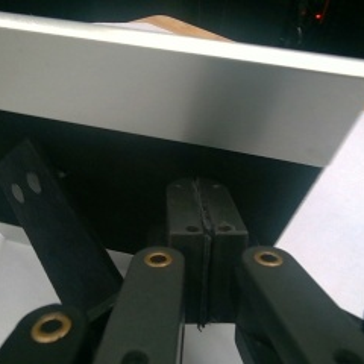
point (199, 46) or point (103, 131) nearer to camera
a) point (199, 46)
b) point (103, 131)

a

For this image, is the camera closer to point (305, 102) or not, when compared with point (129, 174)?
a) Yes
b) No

a

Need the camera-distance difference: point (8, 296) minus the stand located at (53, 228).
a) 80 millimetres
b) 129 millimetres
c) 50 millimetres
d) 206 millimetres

a

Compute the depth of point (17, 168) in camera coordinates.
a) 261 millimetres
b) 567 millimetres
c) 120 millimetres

c

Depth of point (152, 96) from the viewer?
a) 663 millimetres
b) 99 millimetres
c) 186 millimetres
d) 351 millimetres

b

